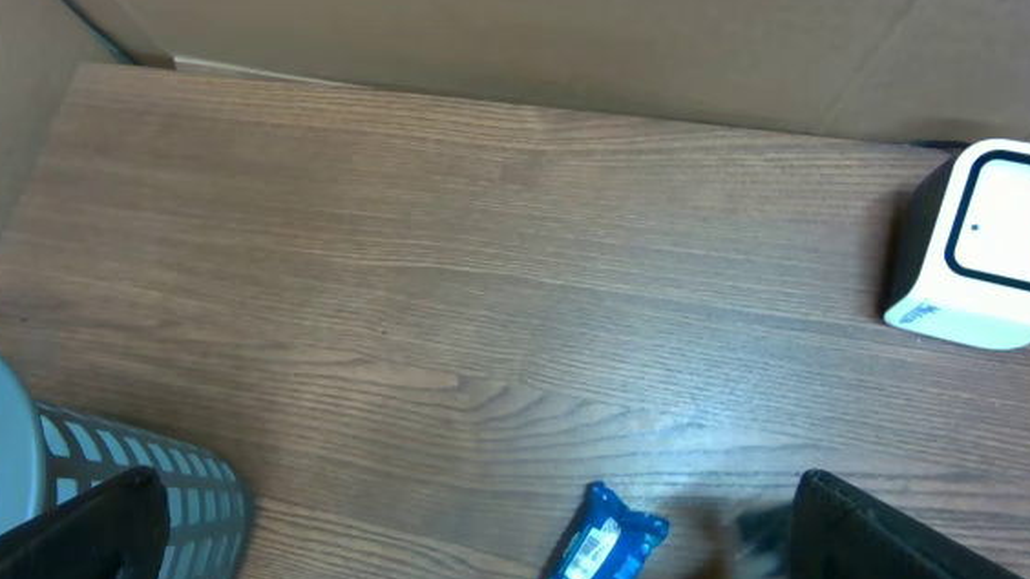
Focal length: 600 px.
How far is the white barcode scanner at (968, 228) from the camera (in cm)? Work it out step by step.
Actual size ≈ 13.9 cm
Edges: (968, 148), (968, 344)
Size in the image = 344 − 148 = 196 px
Distance = focal length × actual size / size in the image = 600 × 13.9 / 196 = 42.6 cm
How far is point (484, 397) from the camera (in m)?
0.471
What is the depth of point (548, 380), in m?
0.469
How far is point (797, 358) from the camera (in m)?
0.450
